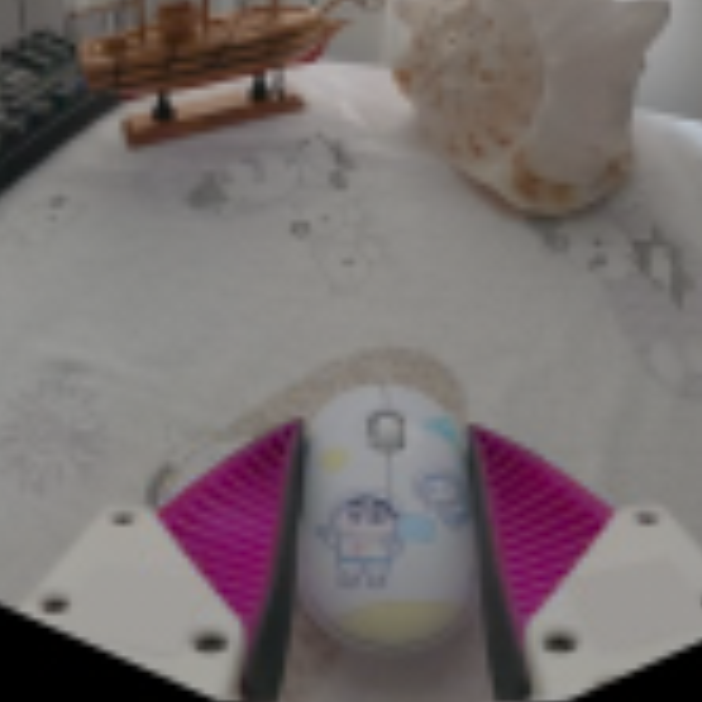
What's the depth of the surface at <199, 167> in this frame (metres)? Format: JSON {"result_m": 0.324}
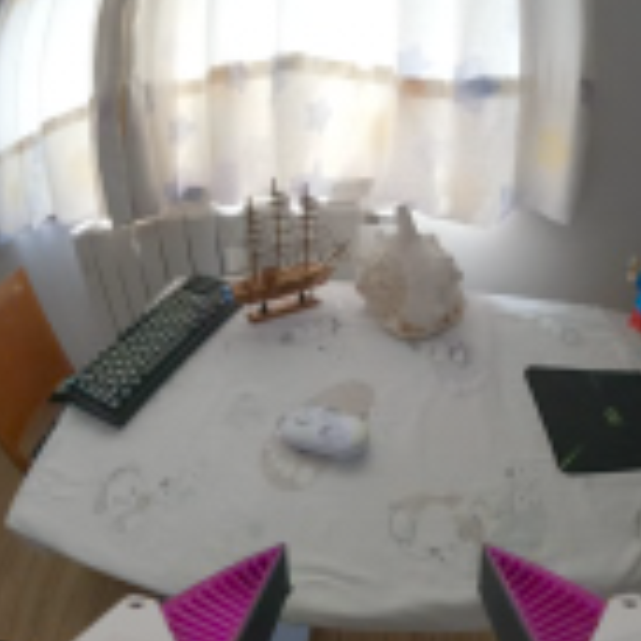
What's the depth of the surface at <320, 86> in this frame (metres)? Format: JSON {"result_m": 0.785}
